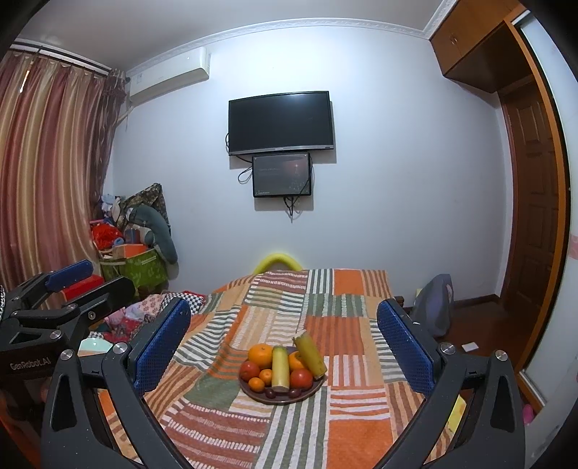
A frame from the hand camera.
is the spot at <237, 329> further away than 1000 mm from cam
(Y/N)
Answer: N
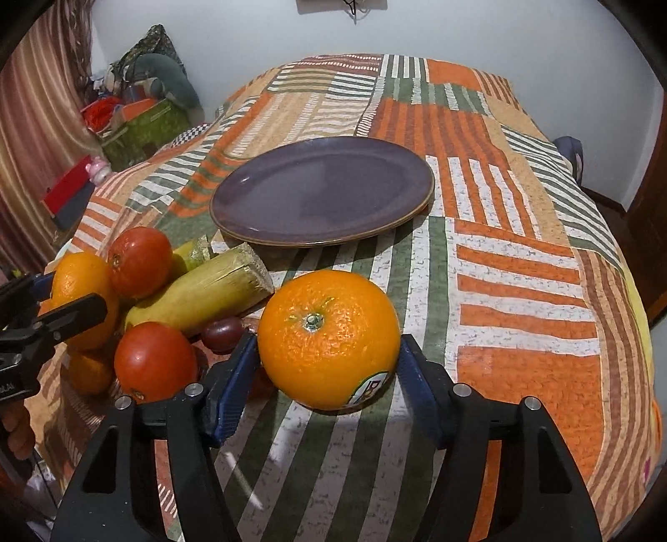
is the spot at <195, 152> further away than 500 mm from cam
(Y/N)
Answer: N
